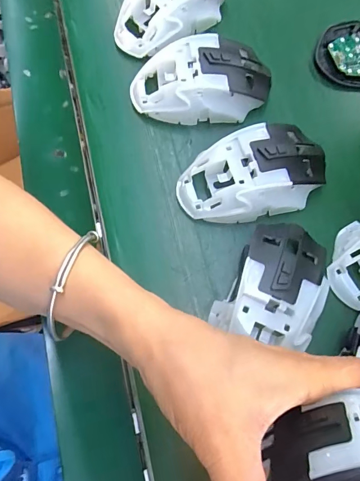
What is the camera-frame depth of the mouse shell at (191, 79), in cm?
32.1
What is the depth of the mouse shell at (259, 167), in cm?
29.2
